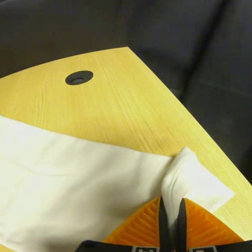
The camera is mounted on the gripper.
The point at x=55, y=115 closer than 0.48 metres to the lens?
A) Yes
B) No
A
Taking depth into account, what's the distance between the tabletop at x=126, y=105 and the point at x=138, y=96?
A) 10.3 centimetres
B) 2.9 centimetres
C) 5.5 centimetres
B
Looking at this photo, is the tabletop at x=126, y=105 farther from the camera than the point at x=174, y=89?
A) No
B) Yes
A
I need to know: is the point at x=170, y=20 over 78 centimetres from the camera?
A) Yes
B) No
B
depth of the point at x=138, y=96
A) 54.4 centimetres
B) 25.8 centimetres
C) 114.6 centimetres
B
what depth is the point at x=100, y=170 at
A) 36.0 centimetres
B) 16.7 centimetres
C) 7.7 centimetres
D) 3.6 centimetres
B
